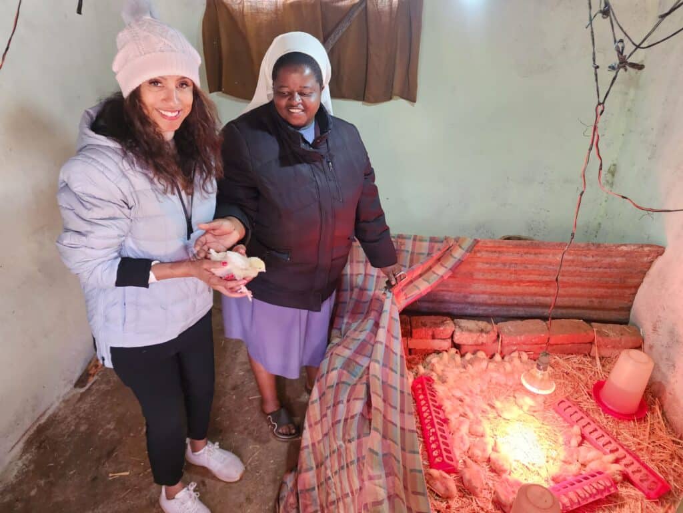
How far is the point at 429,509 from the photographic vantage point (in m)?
1.34

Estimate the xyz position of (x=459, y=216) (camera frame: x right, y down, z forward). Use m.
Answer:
(1.00, -0.34, 3.52)

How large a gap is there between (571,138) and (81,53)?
3.29m

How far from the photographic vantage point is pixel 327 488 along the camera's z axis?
1.70 meters

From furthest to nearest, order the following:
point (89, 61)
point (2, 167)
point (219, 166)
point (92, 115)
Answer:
point (89, 61)
point (2, 167)
point (219, 166)
point (92, 115)

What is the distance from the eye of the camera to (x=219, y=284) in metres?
1.37

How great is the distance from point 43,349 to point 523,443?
2.59m

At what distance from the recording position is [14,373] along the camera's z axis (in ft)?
6.83

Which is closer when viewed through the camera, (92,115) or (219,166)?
(92,115)

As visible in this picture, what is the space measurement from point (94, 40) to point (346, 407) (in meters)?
2.44

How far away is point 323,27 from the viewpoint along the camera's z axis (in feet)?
9.38

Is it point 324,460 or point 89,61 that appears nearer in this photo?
point 324,460

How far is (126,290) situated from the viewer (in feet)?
4.70

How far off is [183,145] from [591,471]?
90.2 inches

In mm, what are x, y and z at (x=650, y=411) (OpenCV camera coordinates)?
(1703, 851, 2291)

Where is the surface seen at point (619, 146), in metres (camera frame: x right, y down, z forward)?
(2.04, -0.80, 3.04)

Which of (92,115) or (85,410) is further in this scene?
(85,410)

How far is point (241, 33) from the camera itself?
9.71ft

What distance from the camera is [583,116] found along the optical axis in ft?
10.0

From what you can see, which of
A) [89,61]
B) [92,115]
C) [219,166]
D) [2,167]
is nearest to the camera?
[92,115]

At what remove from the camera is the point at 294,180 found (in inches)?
66.9

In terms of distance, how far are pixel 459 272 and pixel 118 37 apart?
2.12 m

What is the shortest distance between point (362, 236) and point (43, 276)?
169 cm
